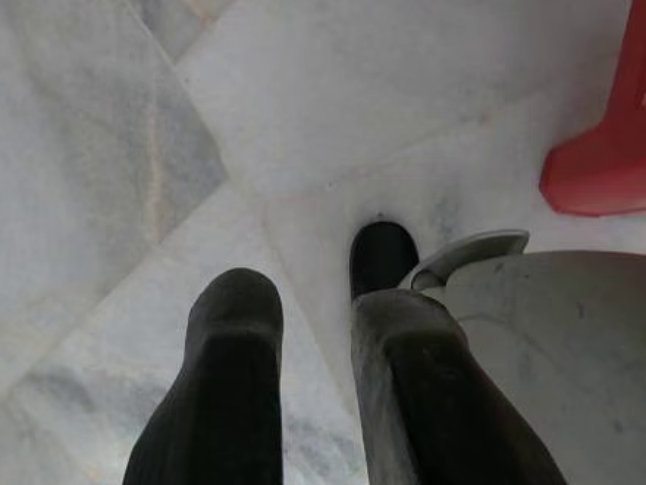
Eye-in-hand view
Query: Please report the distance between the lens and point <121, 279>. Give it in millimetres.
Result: 630 millimetres.
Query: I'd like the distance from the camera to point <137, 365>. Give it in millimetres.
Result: 632 millimetres.
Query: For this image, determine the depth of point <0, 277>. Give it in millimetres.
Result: 638 millimetres.
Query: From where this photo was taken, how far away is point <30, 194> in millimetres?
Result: 634 millimetres.
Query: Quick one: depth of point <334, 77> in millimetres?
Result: 615 millimetres.
